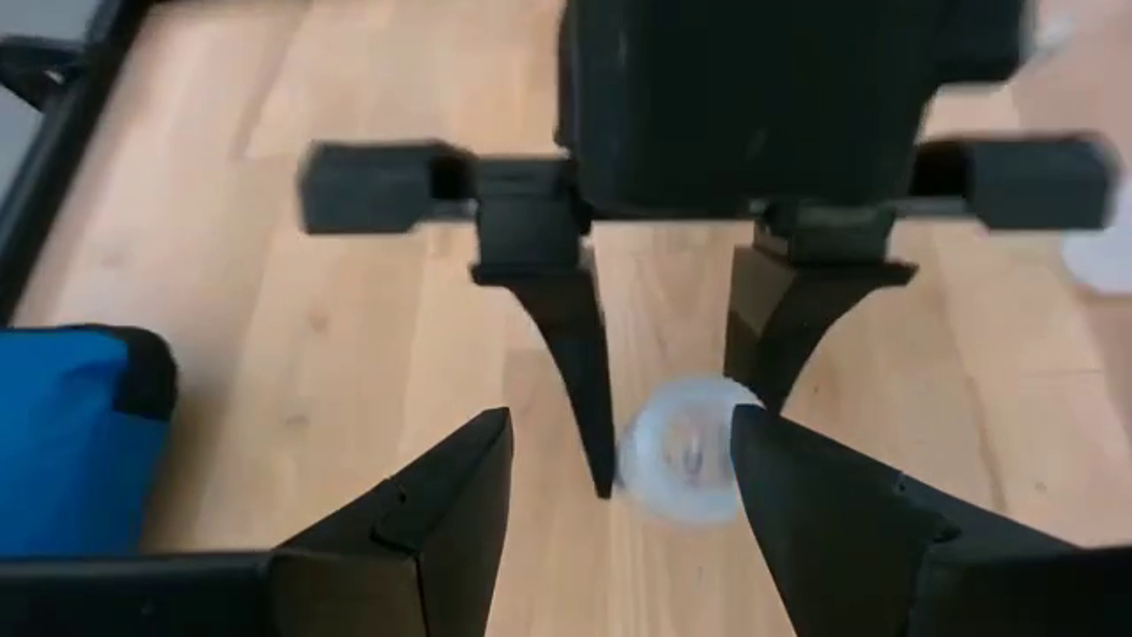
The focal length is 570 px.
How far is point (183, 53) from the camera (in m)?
0.404
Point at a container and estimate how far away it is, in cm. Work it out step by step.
Position in the image: (687, 453)
Edges: (669, 518), (702, 375)
Size in pixels = sqrt((702 - 669)^2 + (518 - 375)^2) = 147 px
Real size ≈ 3.5 cm
Distance = focal length * real size / size in pixels = 570 * 3.5 / 147 = 13.6 cm
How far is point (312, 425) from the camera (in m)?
0.271
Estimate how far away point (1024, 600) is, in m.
0.046
